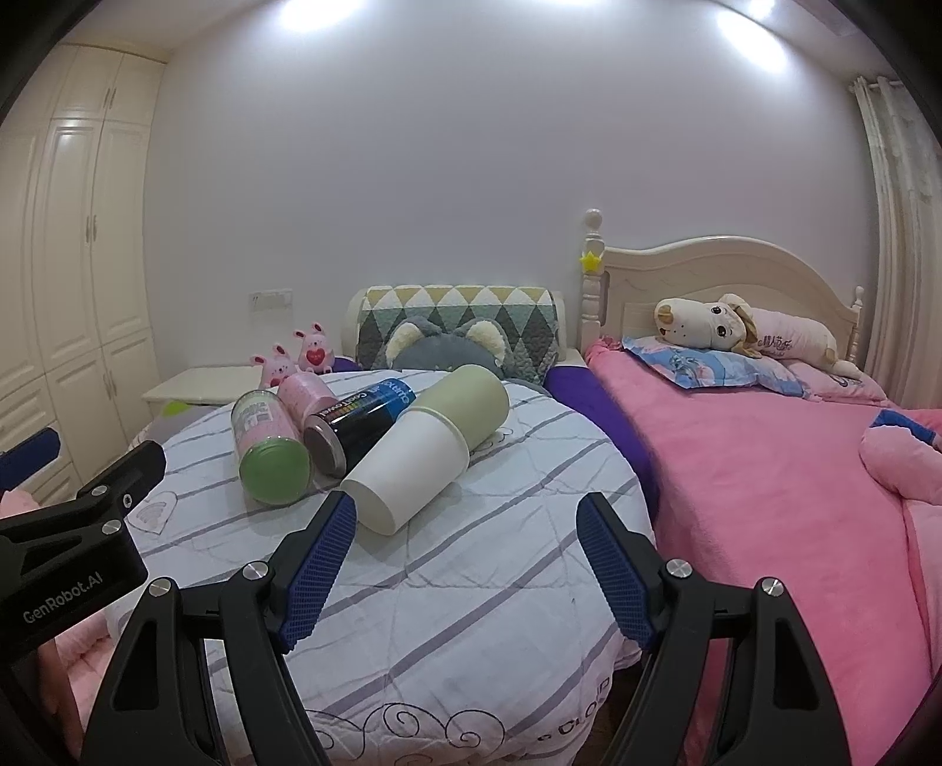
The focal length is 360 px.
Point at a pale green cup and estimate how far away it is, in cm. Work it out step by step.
Location: (471, 405)
Endpoints: (438, 380), (500, 426)
Apparent size = sqrt((500 - 438)^2 + (426 - 380)^2) = 77 px
True size ≈ 7.6 cm
Distance = focal length * true size / apparent size = 360 * 7.6 / 77 = 35.5 cm
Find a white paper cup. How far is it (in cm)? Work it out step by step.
Location: (408, 475)
Endpoints: (376, 443), (432, 499)
Apparent size = sqrt((432 - 376)^2 + (499 - 443)^2) = 79 px
True size ≈ 5.8 cm
Distance = focal length * true size / apparent size = 360 * 5.8 / 79 = 26.4 cm
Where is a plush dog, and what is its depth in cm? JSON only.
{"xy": [730, 326], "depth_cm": 97.5}
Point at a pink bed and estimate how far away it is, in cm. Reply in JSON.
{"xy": [765, 472], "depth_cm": 52.3}
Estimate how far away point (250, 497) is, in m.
0.277
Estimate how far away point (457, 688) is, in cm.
13.9
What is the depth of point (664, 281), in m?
1.157
